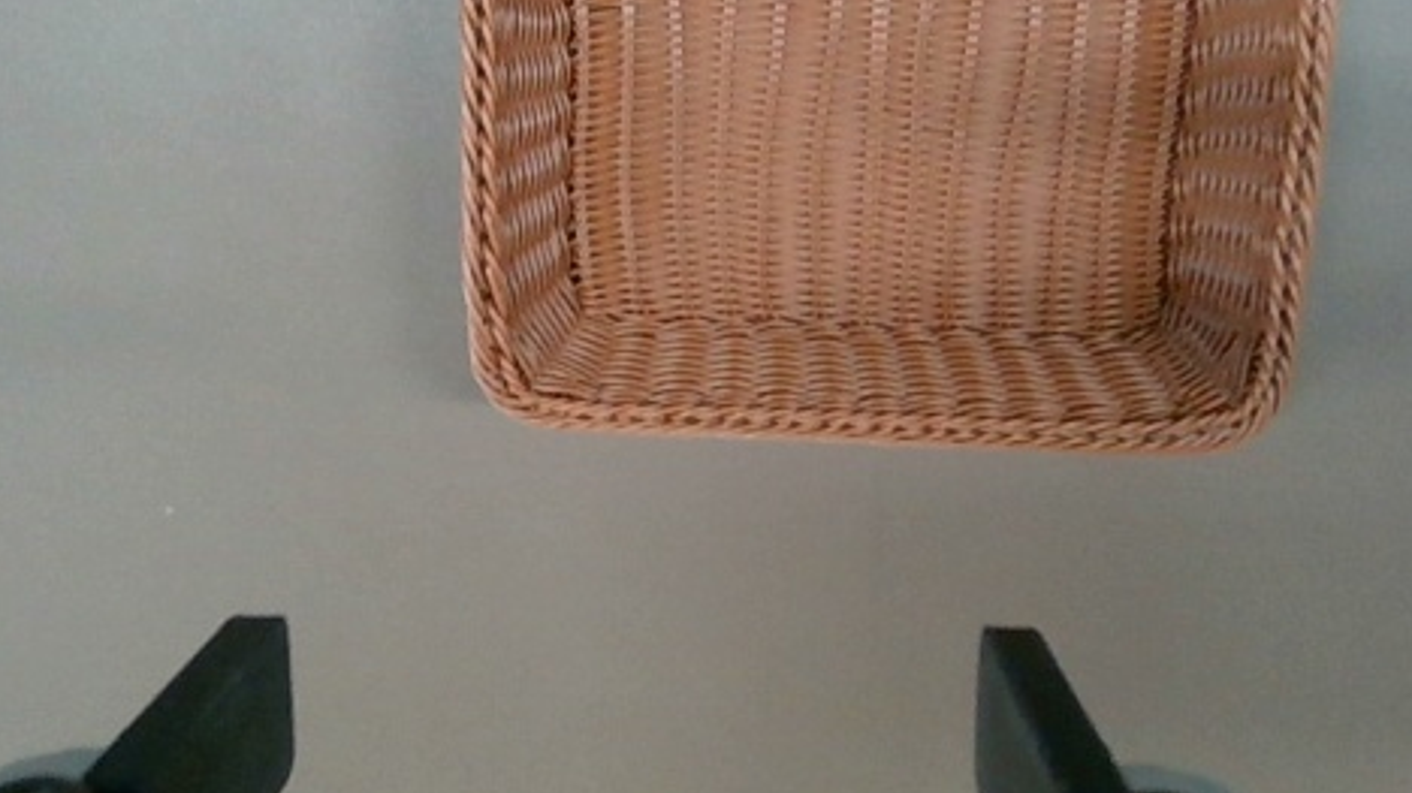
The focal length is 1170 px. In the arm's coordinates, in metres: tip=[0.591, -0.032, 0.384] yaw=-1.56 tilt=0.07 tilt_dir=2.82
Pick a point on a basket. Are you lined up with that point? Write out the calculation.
Basket: pixel (870, 137)
Spot straight below the gripper: (706, 255)
Gap right in the image ~ 0.075 m
Gap up in the image ~ 0.053 m
Image right, in the arm's axes = (cos(yaw), sin(yaw)) = (cos(-1.56), sin(-1.56)) = (0.011, -1.000)
Image up, in the arm's axes = (-sin(yaw), cos(yaw)) = (1.000, 0.011)
Move = gap right * image right + gap up * image up = 0.075 * (0.011, -1.000) + 0.053 * (1.000, 0.011) = (0.054, -0.074) m
New position = tip + move = (0.591, -0.032) + (0.054, -0.074) = (0.645, -0.106) m
Length of the move = sqrt(0.054**2 + (-0.074)**2) = 0.092 m
Lined up (within 0.02 m)? 0.092 >= 0.02, so no
